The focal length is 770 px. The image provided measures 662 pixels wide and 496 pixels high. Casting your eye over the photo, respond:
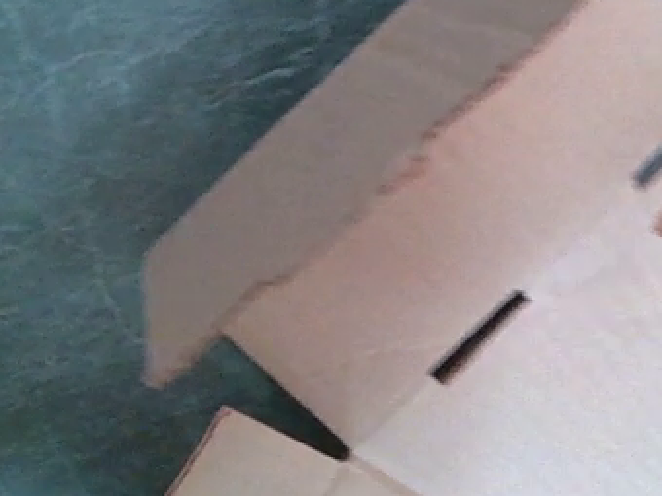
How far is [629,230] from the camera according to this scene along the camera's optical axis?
0.405ft

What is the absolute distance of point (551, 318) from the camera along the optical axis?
0.127 meters

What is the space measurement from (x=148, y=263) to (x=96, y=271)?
16mm

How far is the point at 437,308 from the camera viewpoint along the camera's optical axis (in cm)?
11.7

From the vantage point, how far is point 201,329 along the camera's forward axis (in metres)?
0.079

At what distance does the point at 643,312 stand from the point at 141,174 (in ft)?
0.296

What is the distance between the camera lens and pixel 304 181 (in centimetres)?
8.6

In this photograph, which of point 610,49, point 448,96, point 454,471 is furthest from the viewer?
point 454,471

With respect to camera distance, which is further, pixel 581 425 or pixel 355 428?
pixel 581 425

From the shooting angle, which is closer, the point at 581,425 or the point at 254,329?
the point at 254,329

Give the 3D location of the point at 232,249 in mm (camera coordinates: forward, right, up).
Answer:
(87, -11, 0)

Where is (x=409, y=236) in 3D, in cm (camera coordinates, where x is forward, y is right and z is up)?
(11.0, 1.1, 0.2)

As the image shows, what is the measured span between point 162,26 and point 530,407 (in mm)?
89

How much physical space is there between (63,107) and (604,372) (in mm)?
102

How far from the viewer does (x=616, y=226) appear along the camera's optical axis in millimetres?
122

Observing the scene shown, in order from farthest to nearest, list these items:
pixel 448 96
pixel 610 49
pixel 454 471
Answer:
pixel 454 471 > pixel 610 49 > pixel 448 96

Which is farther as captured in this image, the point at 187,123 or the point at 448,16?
the point at 187,123

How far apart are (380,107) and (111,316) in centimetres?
5.4

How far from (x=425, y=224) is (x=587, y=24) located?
0.036 metres

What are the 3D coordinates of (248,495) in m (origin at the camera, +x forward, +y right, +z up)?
(0.110, -0.012, -0.035)

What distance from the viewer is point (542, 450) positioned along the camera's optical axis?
143mm

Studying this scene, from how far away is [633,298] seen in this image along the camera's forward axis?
133mm

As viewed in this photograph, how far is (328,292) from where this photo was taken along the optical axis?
0.361 ft
